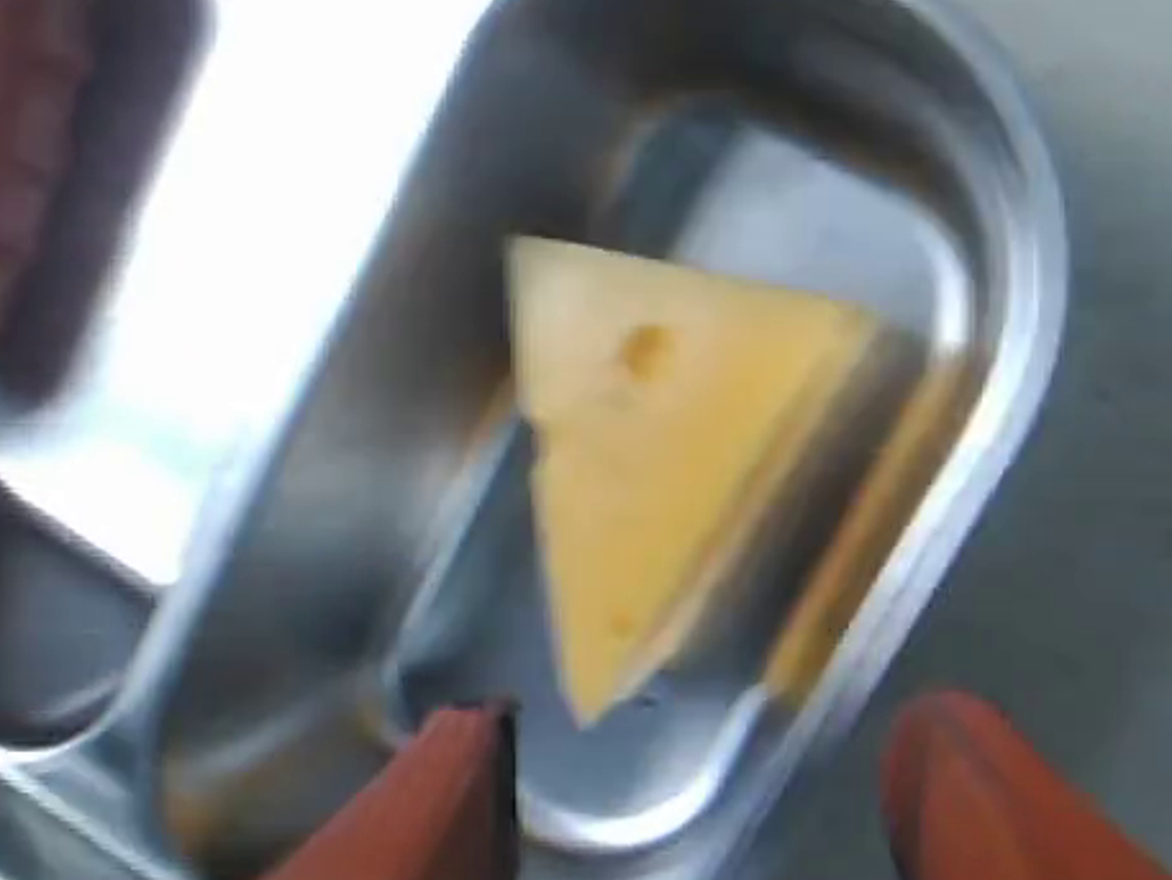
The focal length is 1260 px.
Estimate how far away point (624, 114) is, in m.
0.197
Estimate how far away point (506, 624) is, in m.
0.214
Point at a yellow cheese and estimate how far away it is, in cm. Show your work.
Position in the image: (678, 388)
Edge pixels: (608, 705), (698, 273)
Size in pixels = √((698 - 608)² + (705 - 273)²) = 441 px
Real size ≈ 6.5 cm
Depth = focal length × real size / size in pixels = 1260 × 6.5 / 441 = 18.6 cm
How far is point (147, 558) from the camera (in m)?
0.231
